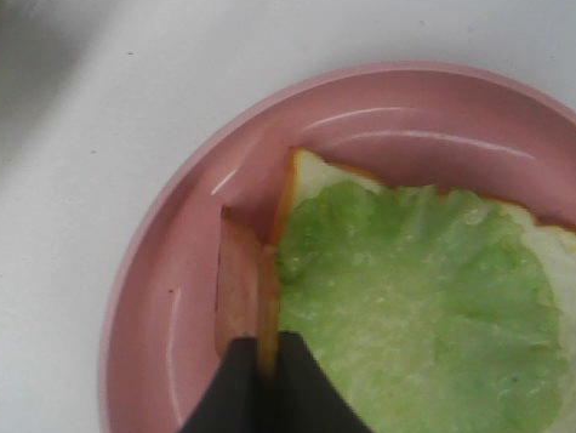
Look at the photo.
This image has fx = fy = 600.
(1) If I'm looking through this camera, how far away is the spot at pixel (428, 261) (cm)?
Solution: 21.1cm
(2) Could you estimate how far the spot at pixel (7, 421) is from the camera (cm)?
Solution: 22.7cm
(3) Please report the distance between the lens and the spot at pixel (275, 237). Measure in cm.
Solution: 21.1cm
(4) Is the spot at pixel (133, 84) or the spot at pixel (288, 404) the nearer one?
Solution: the spot at pixel (288, 404)
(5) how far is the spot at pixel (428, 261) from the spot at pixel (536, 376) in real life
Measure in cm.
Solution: 5.5cm
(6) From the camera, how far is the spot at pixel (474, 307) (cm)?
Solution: 21.3cm
